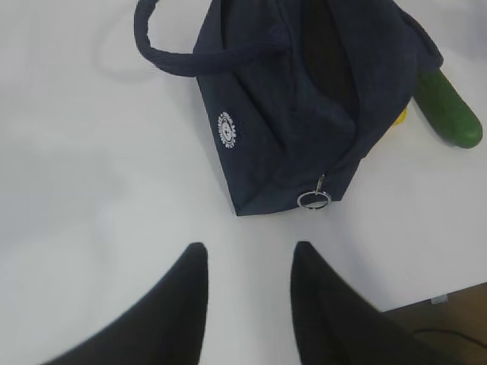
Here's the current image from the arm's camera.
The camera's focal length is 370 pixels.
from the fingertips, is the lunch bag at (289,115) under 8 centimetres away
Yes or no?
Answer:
no
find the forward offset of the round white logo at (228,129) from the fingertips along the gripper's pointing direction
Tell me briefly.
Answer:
The round white logo at (228,129): 21.1 centimetres.
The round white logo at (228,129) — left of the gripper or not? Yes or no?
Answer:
yes
